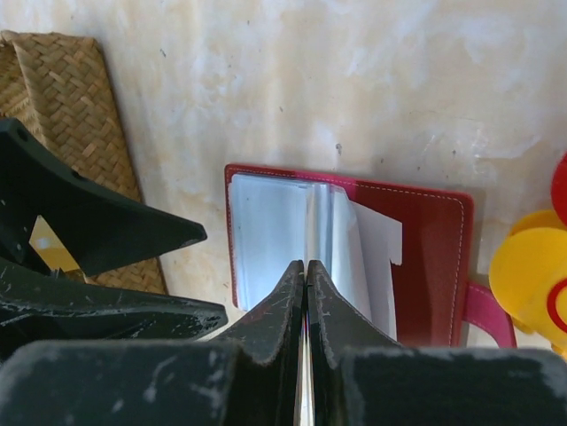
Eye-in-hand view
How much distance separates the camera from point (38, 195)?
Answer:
Close to 215mm.
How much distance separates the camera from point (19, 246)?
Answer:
Close to 195mm.
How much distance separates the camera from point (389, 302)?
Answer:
Close to 200mm.
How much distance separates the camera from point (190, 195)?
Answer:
Close to 296mm.
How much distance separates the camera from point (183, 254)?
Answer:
Close to 318mm.
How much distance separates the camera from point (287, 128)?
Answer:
Close to 224mm.
